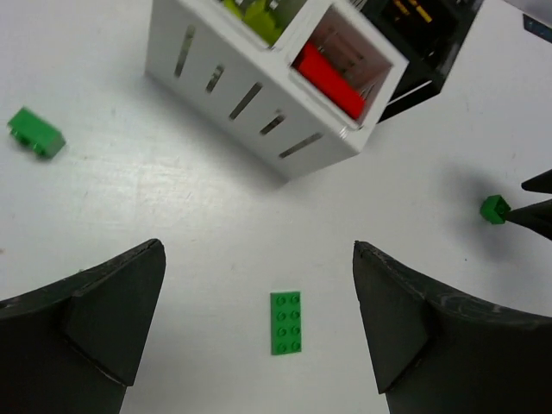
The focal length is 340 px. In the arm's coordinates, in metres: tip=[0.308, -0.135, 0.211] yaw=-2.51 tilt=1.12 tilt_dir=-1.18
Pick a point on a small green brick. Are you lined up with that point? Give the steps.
Small green brick: at (286, 302)
Where the gripper would land if lowered vertically: (175, 259)
Offset right in the picture ~ 0.116 m
Offset up in the picture ~ -0.043 m
Picture right, in the arm's axes = (cos(yaw), sin(yaw)) = (cos(-2.51), sin(-2.51)) = (-0.807, -0.590)
Picture up, in the arm's axes = (-sin(yaw), cos(yaw)) = (0.590, -0.807)
Move = offset right * picture right + offset up * picture up = 0.116 * (-0.807, -0.590) + (-0.043) * (0.590, -0.807) = (-0.119, -0.034) m
New position = tip + move = (0.308, -0.135) + (-0.119, -0.034) = (0.189, -0.169) m
Distance to move = sqrt((-0.119)**2 + (-0.034)**2) = 0.124 m
Lined up (within 0.02 m)? 0.124 >= 0.02, so no
